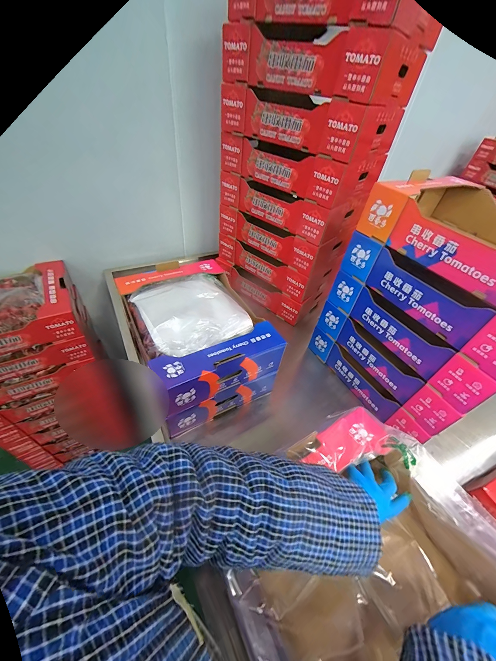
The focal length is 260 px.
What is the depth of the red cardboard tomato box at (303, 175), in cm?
77.1
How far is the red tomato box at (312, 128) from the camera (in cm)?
70.3
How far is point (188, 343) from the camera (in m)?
0.608
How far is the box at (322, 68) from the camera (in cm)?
63.7
